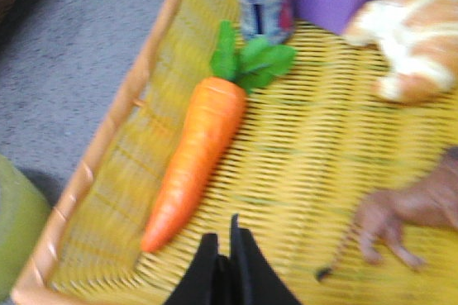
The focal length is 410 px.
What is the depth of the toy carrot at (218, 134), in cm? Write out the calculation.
Physical size: about 16.0 cm
Edges: (180, 230), (258, 37)
Apparent size = sqrt((258 - 180)^2 + (230 - 37)^2) = 208 px
Distance = focal length * physical size / apparent size = 410 * 16.0 / 208 = 31.5 cm
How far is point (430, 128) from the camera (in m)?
0.31
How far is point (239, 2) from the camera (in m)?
0.33
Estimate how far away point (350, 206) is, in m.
0.28
